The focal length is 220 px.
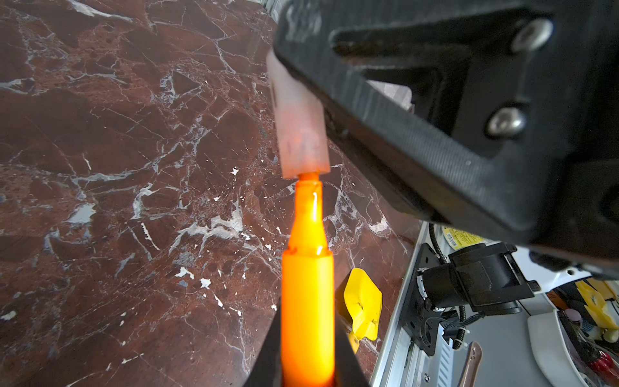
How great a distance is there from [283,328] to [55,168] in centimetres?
27.6

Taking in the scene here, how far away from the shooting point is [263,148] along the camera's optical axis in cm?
35.9

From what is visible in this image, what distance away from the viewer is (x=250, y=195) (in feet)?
0.998

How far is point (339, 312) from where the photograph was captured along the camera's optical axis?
0.293 m

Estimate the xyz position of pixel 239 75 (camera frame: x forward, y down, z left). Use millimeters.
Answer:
(413, -208, 132)

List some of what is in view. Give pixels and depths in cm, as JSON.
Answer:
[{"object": "orange pen", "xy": [307, 302], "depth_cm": 5.8}, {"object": "pen cap", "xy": [300, 134], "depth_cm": 6.4}]

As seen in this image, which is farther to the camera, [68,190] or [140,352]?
[68,190]

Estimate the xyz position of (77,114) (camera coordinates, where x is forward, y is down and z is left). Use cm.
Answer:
(23.4, -7.9, 25.0)

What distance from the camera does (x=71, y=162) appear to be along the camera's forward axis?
0.697ft

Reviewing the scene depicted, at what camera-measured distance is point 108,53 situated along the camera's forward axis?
0.945 ft

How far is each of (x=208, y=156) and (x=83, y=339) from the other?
0.665 ft

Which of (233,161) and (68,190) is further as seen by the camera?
(233,161)

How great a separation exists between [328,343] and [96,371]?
0.693 ft

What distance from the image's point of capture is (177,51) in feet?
1.167

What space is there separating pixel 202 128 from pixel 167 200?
11.7 centimetres

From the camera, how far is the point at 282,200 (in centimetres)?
32.9

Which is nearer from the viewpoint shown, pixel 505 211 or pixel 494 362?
pixel 505 211

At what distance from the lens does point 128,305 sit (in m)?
0.187
